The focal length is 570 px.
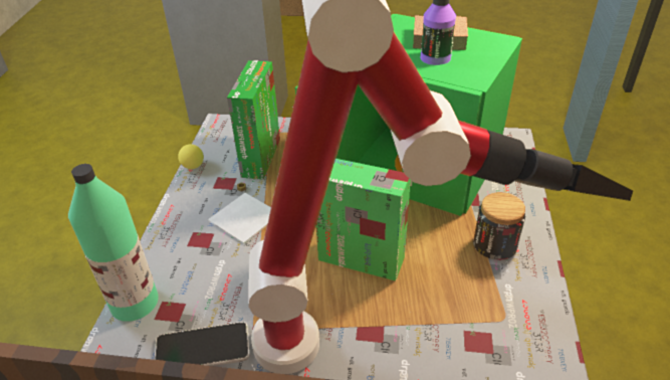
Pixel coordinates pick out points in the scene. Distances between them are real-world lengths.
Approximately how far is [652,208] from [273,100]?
5.393ft

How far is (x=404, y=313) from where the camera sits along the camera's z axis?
1.012 meters

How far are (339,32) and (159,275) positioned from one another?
0.708 metres

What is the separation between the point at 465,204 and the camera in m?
1.185

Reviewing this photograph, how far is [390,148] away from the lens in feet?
4.478

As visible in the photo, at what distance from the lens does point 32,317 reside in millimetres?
1892

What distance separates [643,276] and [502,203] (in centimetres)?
119.2

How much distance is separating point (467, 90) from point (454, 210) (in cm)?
28.0

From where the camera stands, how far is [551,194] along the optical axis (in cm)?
229.1

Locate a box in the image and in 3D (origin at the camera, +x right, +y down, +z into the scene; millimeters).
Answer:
[364,219], at (50, 51, 994)

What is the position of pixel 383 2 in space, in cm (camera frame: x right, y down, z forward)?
(4.7, -18.2, 55.3)

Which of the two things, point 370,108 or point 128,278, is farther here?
point 370,108

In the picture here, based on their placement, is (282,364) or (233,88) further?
(233,88)

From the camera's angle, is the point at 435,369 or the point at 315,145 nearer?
the point at 315,145

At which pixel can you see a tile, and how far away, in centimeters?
[242, 217], 120.1 centimeters

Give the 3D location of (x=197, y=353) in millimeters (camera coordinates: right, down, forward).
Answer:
(-230, 272, 951)

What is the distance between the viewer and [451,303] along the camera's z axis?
3.369 feet

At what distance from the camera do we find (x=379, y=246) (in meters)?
1.024

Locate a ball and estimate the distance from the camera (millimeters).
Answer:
(191, 156), 1301 millimeters

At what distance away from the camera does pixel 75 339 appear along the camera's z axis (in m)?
1.822
